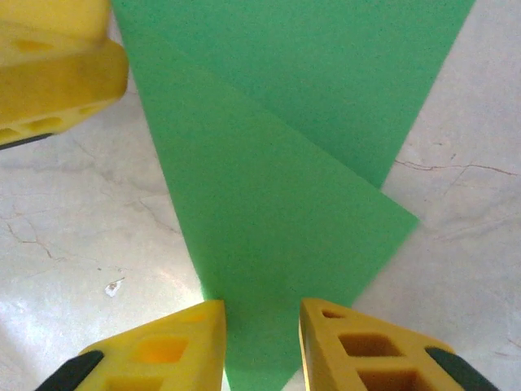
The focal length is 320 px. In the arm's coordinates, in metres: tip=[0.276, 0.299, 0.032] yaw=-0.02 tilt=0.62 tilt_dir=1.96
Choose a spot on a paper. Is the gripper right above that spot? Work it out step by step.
Paper: pixel (285, 204)
Where the gripper would land: (277, 302)
Gap right in the image ≈ 0.003 m
Gap up in the image ≈ 0.034 m
Image right, in the arm's axes = (cos(yaw), sin(yaw)) = (cos(-0.02), sin(-0.02)) = (1.000, -0.020)
Image up, in the arm's axes = (-sin(yaw), cos(yaw)) = (0.020, 1.000)
Move = gap right * image right + gap up * image up = 0.003 * (1.000, -0.020) + 0.034 * (0.020, 1.000) = (0.004, 0.034) m
Goal = tip + move = (0.276, 0.299) + (0.004, 0.034) = (0.280, 0.333) m
Length of the move = sqrt(0.004^2 + 0.034^2) = 0.034 m
Lined up (within 0.02 m)? 0.034 >= 0.02, so no
